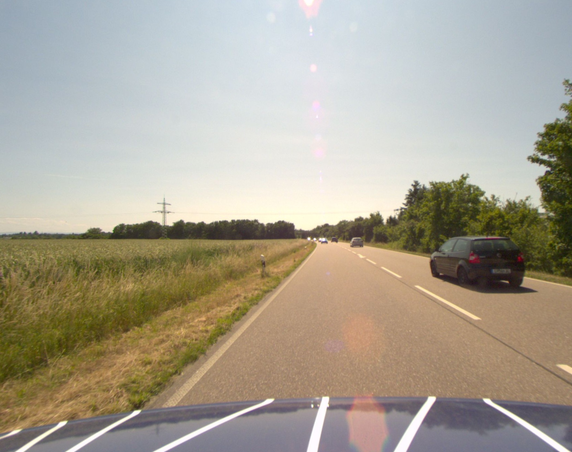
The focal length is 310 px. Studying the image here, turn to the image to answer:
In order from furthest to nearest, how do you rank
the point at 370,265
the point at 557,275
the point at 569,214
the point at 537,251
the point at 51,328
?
1. the point at 370,265
2. the point at 569,214
3. the point at 537,251
4. the point at 557,275
5. the point at 51,328

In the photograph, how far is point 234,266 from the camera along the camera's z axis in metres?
14.3

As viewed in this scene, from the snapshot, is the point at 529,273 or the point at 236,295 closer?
the point at 529,273

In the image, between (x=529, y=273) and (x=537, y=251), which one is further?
(x=537, y=251)

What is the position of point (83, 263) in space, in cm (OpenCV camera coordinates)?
(-537, 104, 931)

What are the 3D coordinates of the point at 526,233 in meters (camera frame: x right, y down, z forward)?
(11.32, 0.33, 13.35)

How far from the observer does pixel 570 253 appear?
19.1 feet

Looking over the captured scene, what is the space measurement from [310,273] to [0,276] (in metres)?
10.5

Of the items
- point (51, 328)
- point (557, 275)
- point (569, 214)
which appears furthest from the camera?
point (569, 214)

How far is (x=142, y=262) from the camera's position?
11282 mm

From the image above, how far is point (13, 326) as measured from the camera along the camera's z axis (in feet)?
17.2

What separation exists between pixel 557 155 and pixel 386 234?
5286 cm

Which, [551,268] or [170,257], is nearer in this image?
[551,268]

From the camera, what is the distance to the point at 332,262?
19768 millimetres

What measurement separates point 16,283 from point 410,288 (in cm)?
913

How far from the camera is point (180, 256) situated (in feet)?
45.8

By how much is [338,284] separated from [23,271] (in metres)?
8.05

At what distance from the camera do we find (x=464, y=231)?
19782 mm

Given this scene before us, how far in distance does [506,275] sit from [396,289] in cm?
349

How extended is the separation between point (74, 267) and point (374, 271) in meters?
10.8

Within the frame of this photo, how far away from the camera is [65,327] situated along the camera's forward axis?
211 inches

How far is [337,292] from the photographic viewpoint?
30.2 feet

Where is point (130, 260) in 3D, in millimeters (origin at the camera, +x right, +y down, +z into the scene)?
(-4862, 1146, 10804)
